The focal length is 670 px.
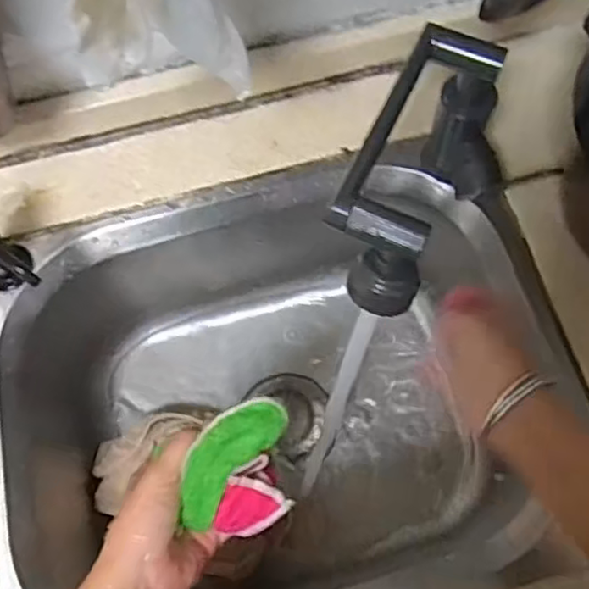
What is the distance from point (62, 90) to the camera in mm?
639

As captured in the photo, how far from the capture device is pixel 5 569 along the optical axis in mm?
545

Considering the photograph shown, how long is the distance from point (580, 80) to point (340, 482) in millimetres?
465

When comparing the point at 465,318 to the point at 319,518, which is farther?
the point at 319,518

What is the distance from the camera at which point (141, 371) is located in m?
0.79

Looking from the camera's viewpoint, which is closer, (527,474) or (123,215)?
(527,474)

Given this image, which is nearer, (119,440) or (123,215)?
(123,215)

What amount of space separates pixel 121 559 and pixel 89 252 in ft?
1.04

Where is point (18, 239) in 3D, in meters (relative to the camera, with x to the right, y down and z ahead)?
(-0.266, -0.053, 0.646)

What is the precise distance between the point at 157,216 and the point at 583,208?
38.8 cm

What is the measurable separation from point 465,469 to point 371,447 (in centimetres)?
10.2

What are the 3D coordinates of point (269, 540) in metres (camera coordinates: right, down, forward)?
(-0.025, 0.254, 0.715)

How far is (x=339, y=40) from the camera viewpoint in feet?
2.17

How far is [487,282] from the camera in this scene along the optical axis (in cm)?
61.2

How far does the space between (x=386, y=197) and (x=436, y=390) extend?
242 millimetres

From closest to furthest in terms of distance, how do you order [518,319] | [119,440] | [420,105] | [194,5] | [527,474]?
1. [194,5]
2. [527,474]
3. [518,319]
4. [420,105]
5. [119,440]

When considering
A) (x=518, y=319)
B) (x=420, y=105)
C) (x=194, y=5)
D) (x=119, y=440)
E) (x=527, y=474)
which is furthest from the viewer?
(x=119, y=440)

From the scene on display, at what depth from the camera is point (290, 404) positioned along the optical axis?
0.78m

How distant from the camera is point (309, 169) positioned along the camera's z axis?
0.66m

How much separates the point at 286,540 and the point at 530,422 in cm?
36.5

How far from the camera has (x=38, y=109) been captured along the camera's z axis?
2.113ft

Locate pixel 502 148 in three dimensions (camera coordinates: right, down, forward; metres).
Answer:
(0.204, -0.143, 0.650)

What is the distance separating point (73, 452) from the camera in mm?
746
